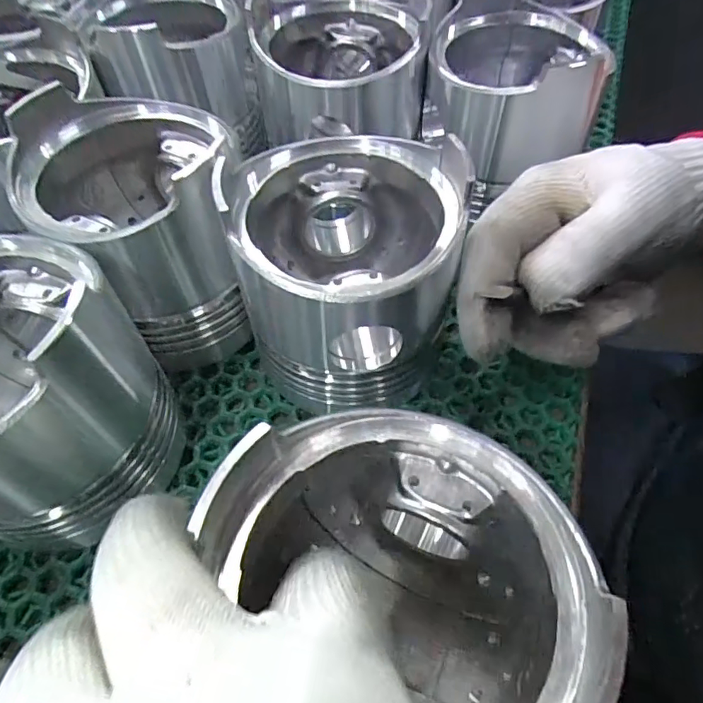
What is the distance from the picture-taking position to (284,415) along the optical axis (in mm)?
234

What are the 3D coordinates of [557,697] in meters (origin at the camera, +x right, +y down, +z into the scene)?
(0.040, 0.068, 0.101)

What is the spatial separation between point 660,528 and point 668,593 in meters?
0.046

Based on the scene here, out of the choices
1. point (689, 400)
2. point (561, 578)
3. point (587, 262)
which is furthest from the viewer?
point (689, 400)

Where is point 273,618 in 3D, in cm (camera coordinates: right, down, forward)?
(-1.6, 5.3, 10.4)

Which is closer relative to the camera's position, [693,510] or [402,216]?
[402,216]

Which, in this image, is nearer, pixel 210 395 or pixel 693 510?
pixel 210 395

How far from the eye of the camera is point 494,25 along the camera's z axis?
0.877 feet

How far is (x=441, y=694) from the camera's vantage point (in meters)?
0.146

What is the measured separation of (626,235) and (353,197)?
102 mm

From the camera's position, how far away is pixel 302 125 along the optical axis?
0.252 metres

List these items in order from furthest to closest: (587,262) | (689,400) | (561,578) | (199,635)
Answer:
(689,400)
(587,262)
(561,578)
(199,635)

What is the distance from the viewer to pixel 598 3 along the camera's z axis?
0.271 m

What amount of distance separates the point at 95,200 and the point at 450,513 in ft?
0.672

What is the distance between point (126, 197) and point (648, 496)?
0.368 meters

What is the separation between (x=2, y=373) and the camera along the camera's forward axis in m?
0.207

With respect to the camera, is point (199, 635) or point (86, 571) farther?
point (86, 571)

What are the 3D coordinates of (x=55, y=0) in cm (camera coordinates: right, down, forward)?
(-17.2, -20.4, 31.0)

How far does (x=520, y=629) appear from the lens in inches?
5.43

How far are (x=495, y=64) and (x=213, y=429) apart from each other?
0.239m

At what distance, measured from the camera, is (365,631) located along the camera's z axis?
103mm

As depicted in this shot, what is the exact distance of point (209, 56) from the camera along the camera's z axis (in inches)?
10.42

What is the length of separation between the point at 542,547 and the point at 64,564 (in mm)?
173
